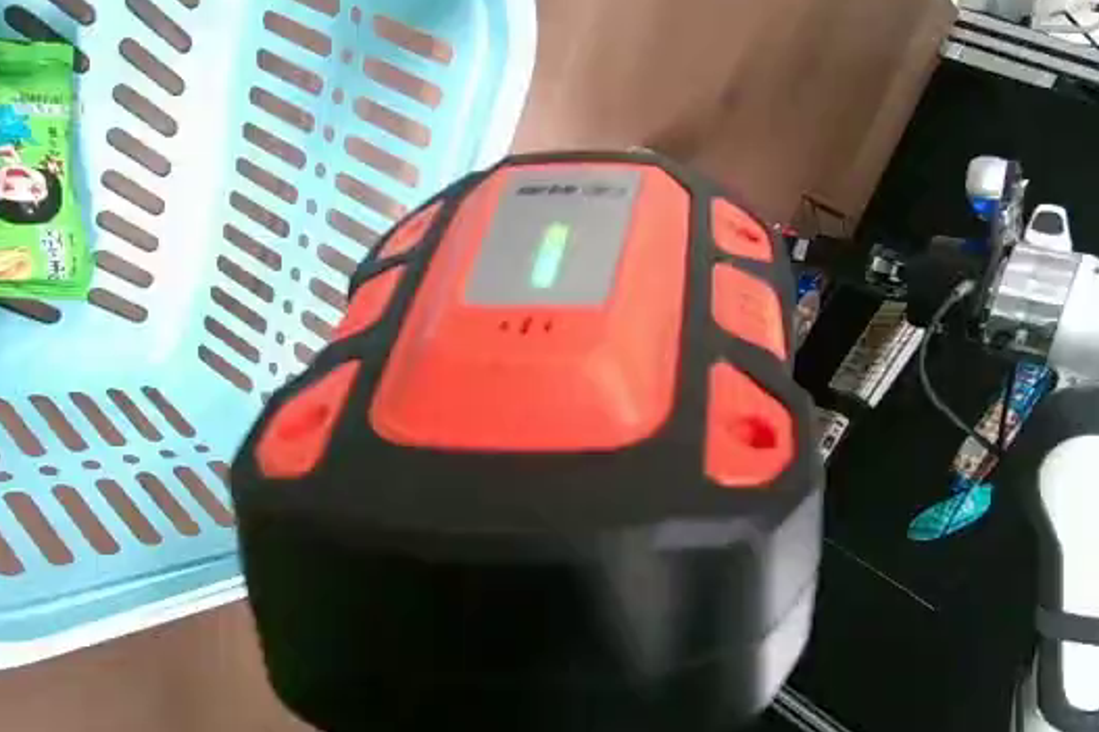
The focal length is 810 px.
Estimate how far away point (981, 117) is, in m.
1.219
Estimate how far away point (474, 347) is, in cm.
8.6
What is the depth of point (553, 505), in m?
0.073
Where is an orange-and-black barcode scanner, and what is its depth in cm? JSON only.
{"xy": [528, 499], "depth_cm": 7.3}
